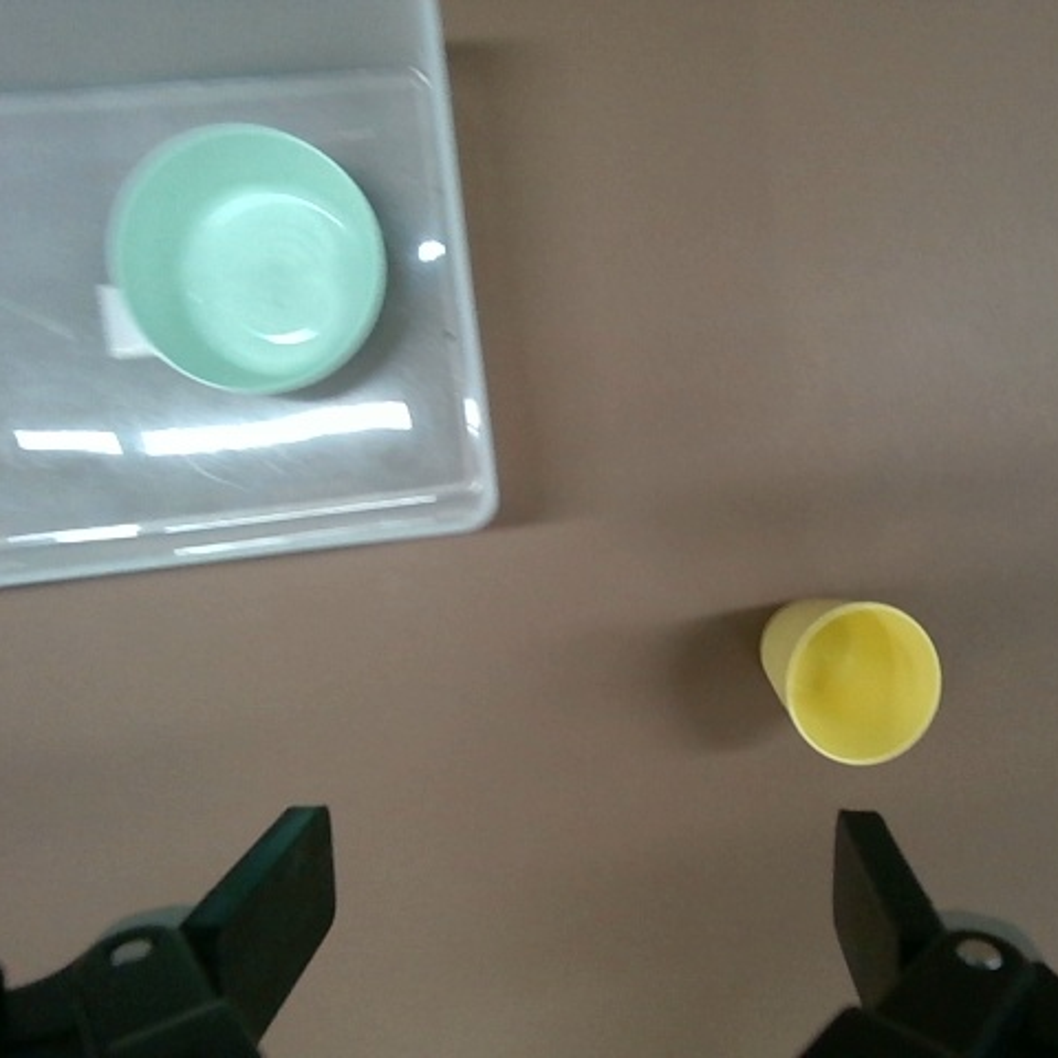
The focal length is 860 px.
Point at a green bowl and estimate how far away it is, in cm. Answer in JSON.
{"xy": [245, 252], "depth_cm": 43.1}
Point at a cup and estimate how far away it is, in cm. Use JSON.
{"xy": [854, 666], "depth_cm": 47.4}
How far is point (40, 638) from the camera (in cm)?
43.5
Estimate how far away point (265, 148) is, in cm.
41.5
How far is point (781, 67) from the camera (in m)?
0.453
